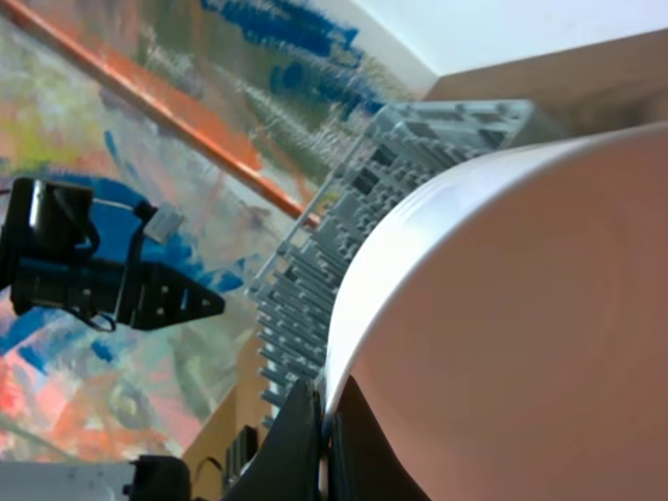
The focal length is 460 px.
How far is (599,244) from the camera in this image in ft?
0.43

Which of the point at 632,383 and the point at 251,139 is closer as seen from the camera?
the point at 632,383

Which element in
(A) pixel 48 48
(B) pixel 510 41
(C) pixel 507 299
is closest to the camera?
(C) pixel 507 299

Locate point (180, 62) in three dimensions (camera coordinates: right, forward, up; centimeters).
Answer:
(-31.8, 92.3, 38.9)

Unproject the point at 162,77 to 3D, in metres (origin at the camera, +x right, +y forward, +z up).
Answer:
(-0.357, 0.926, 0.358)

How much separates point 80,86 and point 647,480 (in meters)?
1.06

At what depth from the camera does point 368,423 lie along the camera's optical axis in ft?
0.24

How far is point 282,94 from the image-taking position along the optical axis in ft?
3.21

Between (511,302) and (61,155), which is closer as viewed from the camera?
(511,302)

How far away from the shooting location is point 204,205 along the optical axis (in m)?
1.01

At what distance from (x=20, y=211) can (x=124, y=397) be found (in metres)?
0.82

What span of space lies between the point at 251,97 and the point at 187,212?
0.954 ft

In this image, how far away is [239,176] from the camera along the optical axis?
1011 millimetres

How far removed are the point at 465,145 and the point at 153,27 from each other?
0.68m

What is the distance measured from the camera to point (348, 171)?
872mm

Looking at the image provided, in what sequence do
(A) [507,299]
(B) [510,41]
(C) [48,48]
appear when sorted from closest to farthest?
1. (A) [507,299]
2. (B) [510,41]
3. (C) [48,48]

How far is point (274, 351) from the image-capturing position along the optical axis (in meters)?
0.66

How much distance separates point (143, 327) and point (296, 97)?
701 millimetres

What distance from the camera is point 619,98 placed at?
1.584 feet

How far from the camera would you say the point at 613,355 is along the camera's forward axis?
140mm

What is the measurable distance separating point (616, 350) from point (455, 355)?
0.05 metres

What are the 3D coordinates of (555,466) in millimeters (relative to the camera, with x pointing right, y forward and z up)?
(67, 141, -66)

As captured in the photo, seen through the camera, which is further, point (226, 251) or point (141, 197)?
point (226, 251)
